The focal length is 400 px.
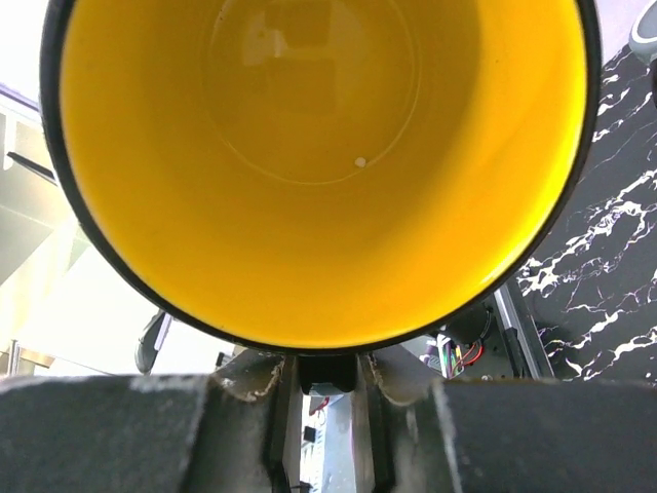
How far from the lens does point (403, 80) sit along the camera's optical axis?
4.93 inches

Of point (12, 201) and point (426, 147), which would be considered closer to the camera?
point (426, 147)

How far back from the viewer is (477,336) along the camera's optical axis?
515 mm

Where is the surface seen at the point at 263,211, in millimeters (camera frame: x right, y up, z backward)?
(-20, 11, -114)

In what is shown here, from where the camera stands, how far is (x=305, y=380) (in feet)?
0.339

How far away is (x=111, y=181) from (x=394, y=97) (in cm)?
8.9

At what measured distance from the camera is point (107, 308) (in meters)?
2.135

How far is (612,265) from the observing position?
41.4 centimetres

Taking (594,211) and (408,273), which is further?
(594,211)

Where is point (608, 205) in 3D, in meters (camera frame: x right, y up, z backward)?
(0.311, 0.051, -0.448)

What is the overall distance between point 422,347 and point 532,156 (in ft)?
1.937

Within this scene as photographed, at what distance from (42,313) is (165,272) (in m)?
2.524

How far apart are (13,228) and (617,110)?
3.449 metres

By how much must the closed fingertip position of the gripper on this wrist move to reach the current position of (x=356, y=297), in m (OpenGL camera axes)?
(0.007, 0.009, 0.058)

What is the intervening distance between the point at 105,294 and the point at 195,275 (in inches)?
93.88

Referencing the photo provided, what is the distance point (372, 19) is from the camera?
0.121 meters

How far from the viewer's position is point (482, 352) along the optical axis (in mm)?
510

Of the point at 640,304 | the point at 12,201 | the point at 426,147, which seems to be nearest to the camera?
the point at 426,147

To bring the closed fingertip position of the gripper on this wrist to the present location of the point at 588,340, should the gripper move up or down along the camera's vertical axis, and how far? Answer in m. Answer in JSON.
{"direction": "down", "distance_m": 0.071}

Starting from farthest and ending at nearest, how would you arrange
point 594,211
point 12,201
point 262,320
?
1. point 12,201
2. point 594,211
3. point 262,320

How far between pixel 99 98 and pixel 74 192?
0.66 inches

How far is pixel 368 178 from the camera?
127 millimetres

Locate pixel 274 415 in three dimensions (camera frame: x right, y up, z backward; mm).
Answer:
(-9, -25, -61)

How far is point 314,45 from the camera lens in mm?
123

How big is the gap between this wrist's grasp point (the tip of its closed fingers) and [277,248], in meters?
0.050

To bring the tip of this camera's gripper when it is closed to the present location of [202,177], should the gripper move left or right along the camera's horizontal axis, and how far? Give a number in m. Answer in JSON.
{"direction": "left", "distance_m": 0.031}
